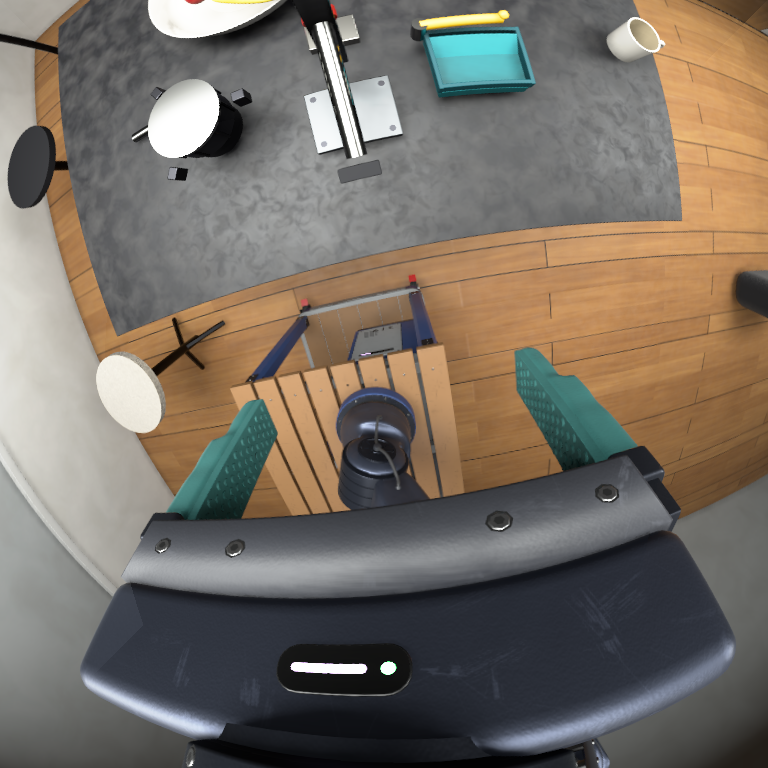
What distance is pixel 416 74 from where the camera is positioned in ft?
1.50

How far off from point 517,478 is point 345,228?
1956 mm

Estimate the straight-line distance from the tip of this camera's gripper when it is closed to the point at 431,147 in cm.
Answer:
56.5

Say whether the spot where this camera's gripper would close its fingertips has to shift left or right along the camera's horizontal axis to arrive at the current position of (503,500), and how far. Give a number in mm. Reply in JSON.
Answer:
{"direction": "right", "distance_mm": 19}

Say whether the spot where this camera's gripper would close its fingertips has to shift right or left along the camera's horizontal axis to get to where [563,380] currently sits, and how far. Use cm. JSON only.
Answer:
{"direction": "right", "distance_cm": 5.9}

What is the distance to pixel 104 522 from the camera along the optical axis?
5.126ft

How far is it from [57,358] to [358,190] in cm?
203.6

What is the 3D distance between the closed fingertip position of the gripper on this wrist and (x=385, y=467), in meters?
0.53

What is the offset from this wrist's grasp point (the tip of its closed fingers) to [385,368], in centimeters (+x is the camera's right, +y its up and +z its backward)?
(0.2, 4.1, -69.2)

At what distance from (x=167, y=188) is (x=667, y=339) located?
93.31 inches

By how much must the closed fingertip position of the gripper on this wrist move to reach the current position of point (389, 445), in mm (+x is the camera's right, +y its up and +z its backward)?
(9, -119, -559)

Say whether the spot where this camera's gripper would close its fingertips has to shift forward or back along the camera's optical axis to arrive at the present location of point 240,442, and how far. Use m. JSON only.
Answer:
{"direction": "back", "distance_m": 0.025}

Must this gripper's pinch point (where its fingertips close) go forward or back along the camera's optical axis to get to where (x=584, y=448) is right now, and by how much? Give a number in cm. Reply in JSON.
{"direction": "back", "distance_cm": 7.0}

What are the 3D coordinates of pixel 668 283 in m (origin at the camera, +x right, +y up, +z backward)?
(1.576, 0.557, -1.478)

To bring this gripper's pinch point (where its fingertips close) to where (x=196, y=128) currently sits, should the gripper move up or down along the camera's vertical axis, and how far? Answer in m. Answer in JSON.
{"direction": "up", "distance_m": 0.393}

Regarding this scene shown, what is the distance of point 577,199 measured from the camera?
1.798 feet

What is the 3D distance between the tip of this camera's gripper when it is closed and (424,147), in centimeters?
56.4

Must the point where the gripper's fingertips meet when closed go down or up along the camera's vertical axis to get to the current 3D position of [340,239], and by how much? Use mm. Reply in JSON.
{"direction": "up", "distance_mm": 266}

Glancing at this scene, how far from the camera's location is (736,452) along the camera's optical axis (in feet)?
6.68

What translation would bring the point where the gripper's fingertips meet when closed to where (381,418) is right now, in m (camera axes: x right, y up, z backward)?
(-0.007, -0.070, -0.613)
